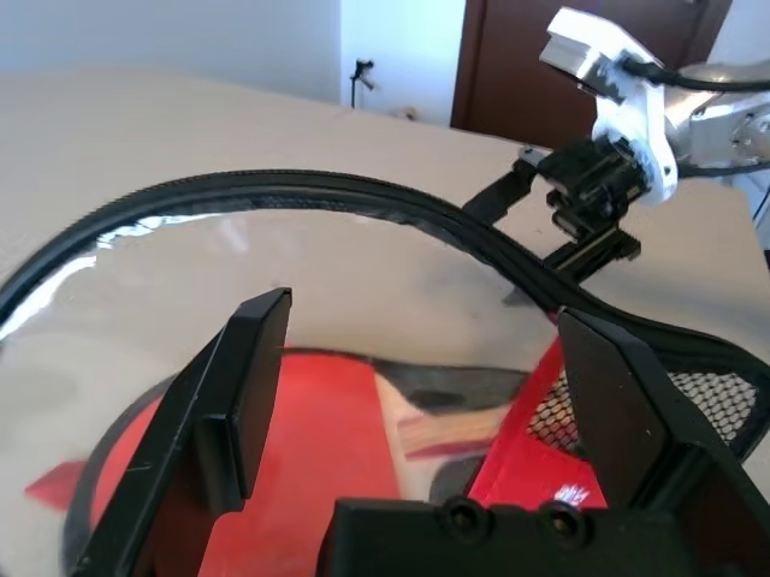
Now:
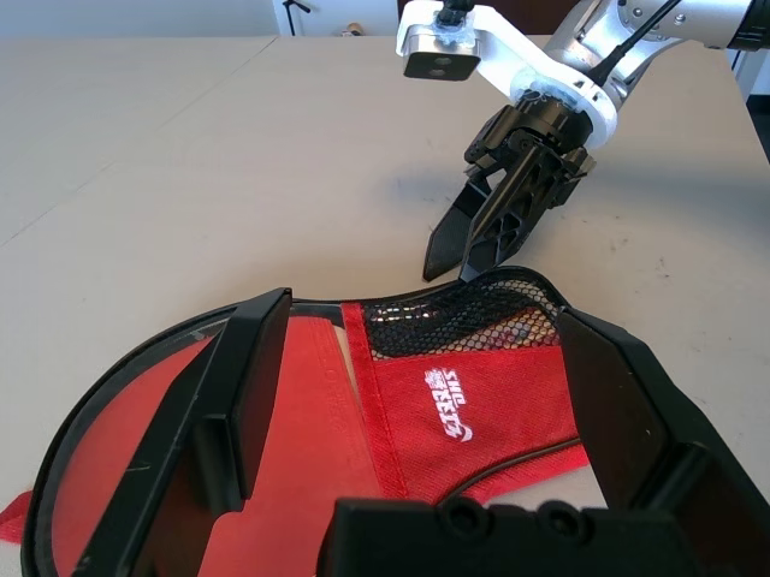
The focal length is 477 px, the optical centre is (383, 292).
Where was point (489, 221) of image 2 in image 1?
moved
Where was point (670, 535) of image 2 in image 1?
on the gripper
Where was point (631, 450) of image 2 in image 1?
on the gripper
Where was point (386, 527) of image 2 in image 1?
on the gripper
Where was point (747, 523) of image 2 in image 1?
on the gripper
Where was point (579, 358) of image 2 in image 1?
on the gripper
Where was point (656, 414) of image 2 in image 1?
on the gripper
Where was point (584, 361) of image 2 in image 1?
on the gripper
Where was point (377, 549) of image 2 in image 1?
on the gripper
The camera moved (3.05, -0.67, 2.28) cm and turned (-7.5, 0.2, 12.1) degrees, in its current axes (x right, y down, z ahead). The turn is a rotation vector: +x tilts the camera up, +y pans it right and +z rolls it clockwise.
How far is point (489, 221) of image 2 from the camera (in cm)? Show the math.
In image 1: it moved, so can't triangulate
Depth ~ 25.1 cm
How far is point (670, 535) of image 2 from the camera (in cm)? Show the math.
In image 1: it moves with the camera, so can't triangulate
Depth ~ 6.0 cm
